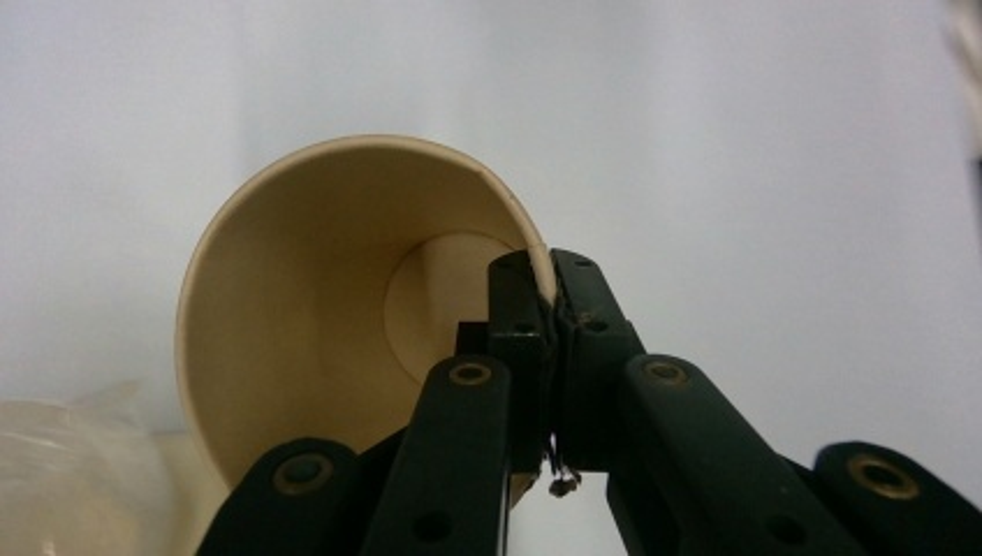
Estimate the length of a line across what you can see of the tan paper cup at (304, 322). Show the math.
Actual size ≈ 7.0 cm
Endpoints: (190, 422), (481, 168)
Size in the image = √((481 − 190)² + (422 − 168)²) = 386 px
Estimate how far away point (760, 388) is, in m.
0.176
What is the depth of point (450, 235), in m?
0.173
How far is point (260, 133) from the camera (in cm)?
19.8
